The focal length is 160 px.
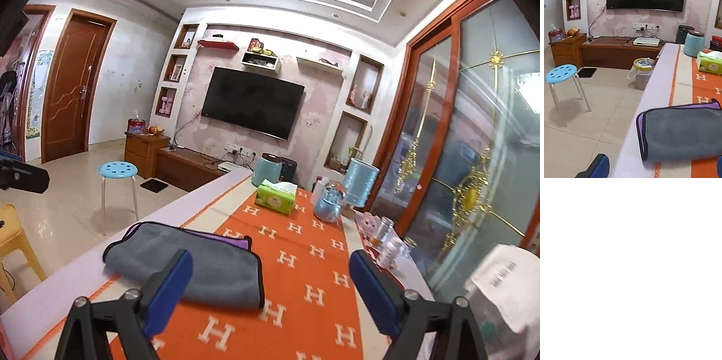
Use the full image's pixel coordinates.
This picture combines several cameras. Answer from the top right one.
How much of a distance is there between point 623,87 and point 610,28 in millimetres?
1079

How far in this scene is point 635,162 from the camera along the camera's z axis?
0.333 metres

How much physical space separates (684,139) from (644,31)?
7.102 feet

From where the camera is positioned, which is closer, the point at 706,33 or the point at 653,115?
the point at 653,115

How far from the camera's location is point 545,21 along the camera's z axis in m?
3.043

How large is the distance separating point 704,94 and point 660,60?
318 mm

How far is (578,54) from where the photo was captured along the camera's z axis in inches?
90.44

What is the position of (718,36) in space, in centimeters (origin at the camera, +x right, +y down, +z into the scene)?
(114.2, -78.7, 190.0)

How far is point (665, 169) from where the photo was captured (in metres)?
0.312

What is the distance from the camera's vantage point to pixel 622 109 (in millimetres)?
1628

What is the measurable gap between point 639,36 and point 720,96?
2.006 m

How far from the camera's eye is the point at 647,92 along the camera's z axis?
0.556 metres

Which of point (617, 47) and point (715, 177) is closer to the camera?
point (715, 177)

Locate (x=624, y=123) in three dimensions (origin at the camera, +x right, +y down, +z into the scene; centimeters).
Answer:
(-8.3, 32.5, 146.4)

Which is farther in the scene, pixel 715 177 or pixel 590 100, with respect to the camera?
pixel 590 100

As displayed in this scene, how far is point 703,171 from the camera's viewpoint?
0.299 meters

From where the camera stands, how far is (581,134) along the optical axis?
136.9 cm
